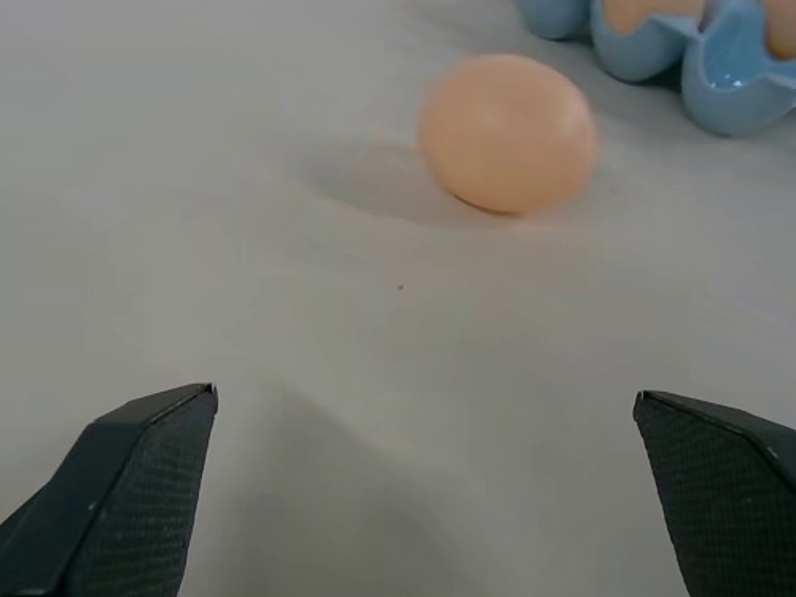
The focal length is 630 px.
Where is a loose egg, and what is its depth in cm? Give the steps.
Pixel: (505, 129)
Opposite edges: (419, 135), (596, 135)
Size in the image = 596 - 419 = 177 px
Actual size ≈ 5.0 cm
Depth = focal length × actual size / size in the image = 630 × 5.0 / 177 = 17.8 cm
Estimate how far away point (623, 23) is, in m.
0.250
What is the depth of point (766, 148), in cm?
23.1
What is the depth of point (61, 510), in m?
0.063
